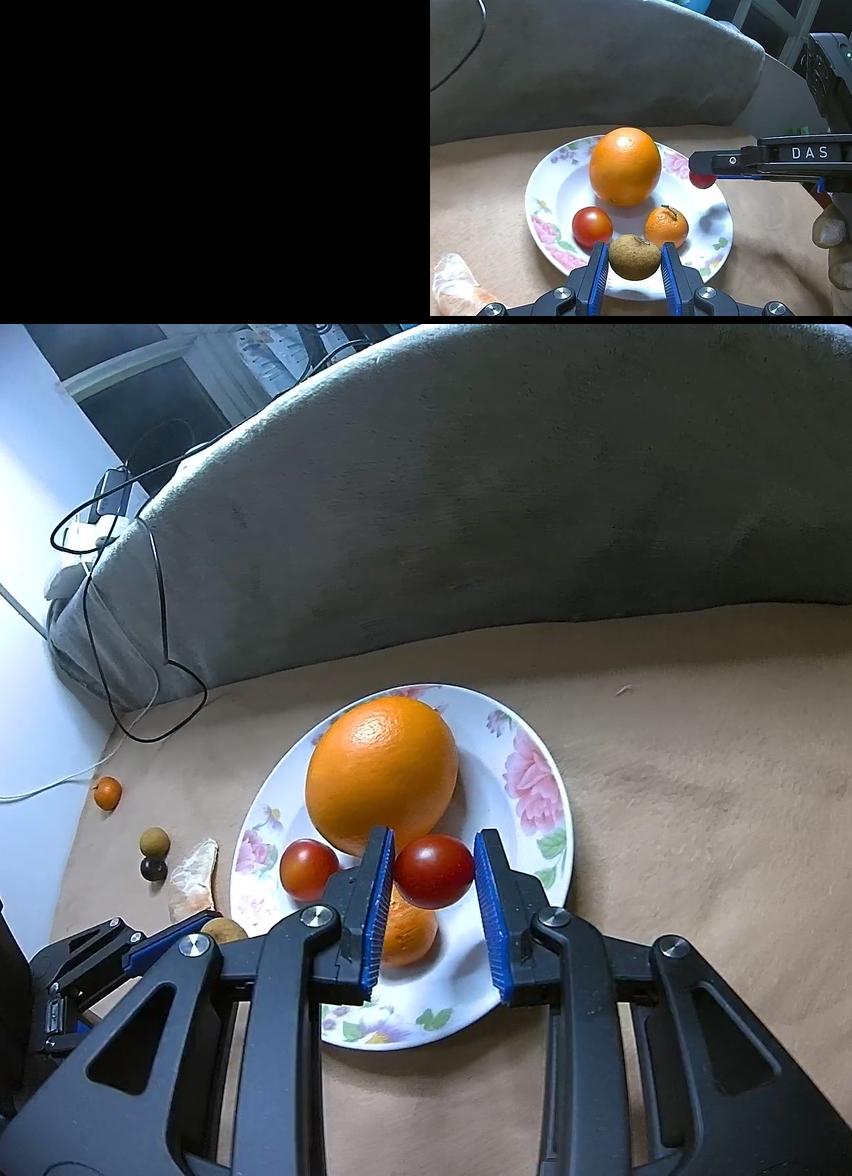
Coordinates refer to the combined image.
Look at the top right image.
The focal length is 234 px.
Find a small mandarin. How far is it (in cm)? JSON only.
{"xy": [667, 226], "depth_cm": 17.8}
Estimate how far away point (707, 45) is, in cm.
27.6
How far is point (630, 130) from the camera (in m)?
0.198
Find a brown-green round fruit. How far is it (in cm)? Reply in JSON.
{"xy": [635, 258], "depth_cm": 10.9}
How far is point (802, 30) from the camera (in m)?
1.132
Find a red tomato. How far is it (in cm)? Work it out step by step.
Location: (592, 228)
Endpoints: (573, 235), (610, 218)
Size in pixels = sqrt((610 - 573)^2 + (235 - 218)^2) = 41 px
Real size: about 3.1 cm
Distance = focal length * real size / size in pixels = 234 * 3.1 / 41 = 17.7 cm
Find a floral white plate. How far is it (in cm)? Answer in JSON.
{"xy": [560, 199], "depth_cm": 19.4}
